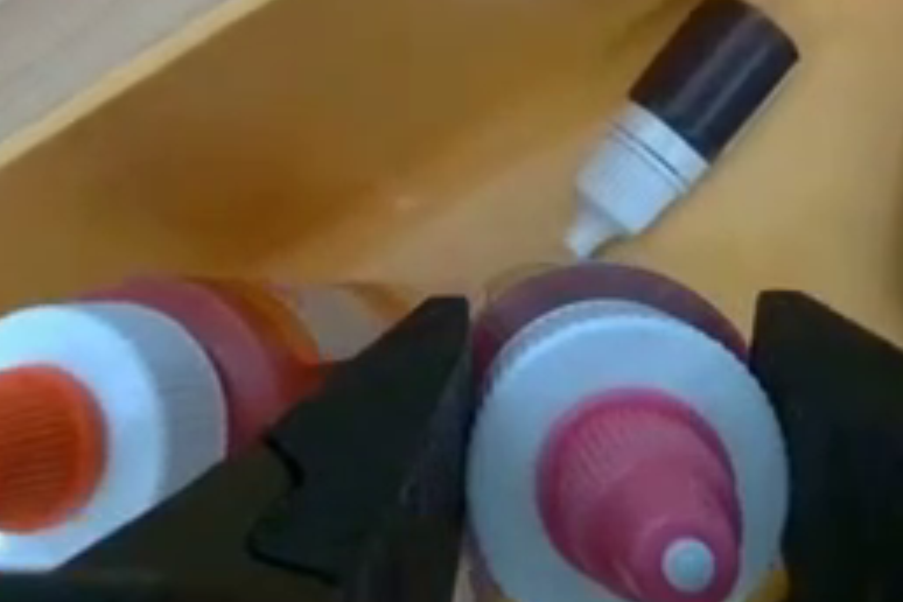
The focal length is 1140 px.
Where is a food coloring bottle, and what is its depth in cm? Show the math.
Position in the image: (624, 470)
Endpoints: (470, 458), (785, 458)
Span in pixels = 785 − 470 = 315 px
True span ≈ 2.5 cm
Distance from the camera = focal length × true span / span in pixels = 1140 × 2.5 / 315 = 9.0 cm
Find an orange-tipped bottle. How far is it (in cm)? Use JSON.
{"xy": [29, 435], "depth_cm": 9.9}
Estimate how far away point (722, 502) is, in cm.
8.3
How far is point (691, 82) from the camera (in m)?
0.183
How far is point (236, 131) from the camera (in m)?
0.156
